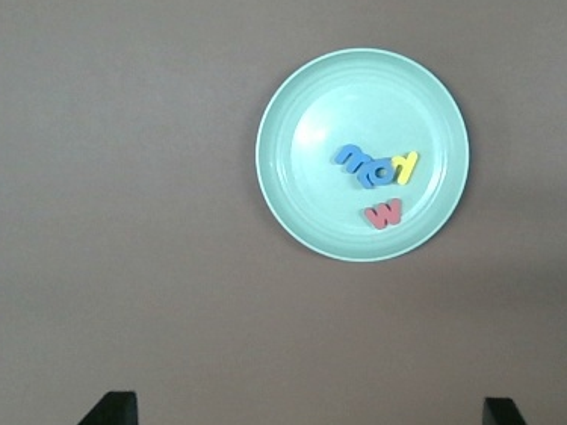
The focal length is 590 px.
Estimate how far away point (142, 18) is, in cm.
56.8
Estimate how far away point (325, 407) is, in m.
0.60
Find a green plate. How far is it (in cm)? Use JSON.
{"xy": [371, 100], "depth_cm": 56.5}
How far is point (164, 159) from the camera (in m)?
0.58
